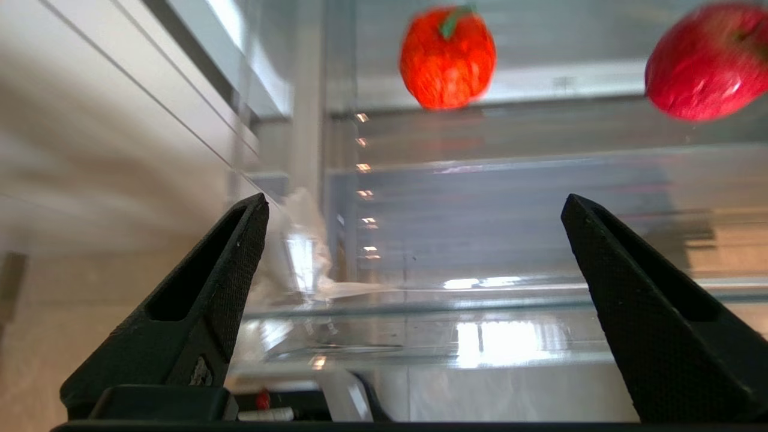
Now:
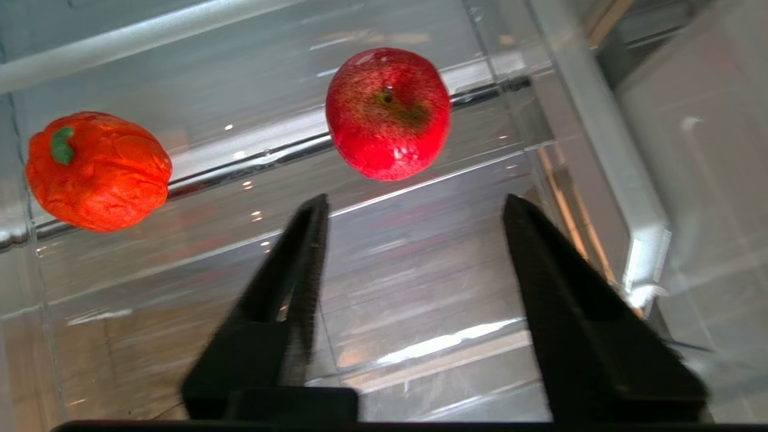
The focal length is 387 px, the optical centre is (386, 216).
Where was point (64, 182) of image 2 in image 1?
[441, 51]
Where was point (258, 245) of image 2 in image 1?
[517, 163]
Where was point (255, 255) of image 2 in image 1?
[512, 172]
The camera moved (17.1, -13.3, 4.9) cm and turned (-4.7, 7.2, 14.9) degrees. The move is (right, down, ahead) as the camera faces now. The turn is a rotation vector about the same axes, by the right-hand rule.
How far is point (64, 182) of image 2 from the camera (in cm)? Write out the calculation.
In image 1: (441, 51)
Lens distortion: small
Without the rotation = (441, 51) rotated by (4.7, -7.2, -14.9) degrees = (344, 10)
Parallax in x = 344 - 64 = 280 px
Pixels from centre = 344 - 386 = -42 px
Depth = (focal length * move right - pixels from centre * move ahead) / parallax = (387 * 17.1 - (-42) * 4.9) / 280 = (6617.7 - (-205.8)) / 280 = 6823.5 / 280 = 24.4 cm
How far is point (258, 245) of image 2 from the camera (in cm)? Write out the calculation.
In image 1: (517, 163)
Lens distortion: small
Without the rotation = (517, 163) rotated by (4.7, -7.2, -14.9) degrees = (445, 107)
Parallax in x = 445 - 258 = 187 px
Pixels from centre = 445 - 386 = 59 px
Depth = (focal length * move right - pixels from centre * move ahead) / parallax = (387 * 17.1 - 59 * 4.9) / 187 = (6617.7 - 289.1) / 187 = 6328.6 / 187 = 33.8 cm
